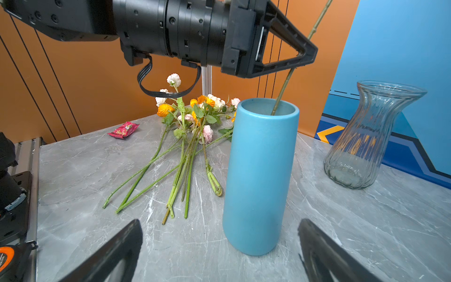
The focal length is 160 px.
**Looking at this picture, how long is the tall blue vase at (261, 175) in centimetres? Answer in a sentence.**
The actual length of the tall blue vase at (261, 175) is close to 22.0 centimetres.

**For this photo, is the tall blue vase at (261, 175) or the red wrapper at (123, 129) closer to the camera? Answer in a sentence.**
Between the red wrapper at (123, 129) and the tall blue vase at (261, 175), the nearer to the camera turns out to be the tall blue vase.

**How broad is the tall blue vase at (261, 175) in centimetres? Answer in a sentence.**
For the tall blue vase at (261, 175), the width is 7.8 centimetres.

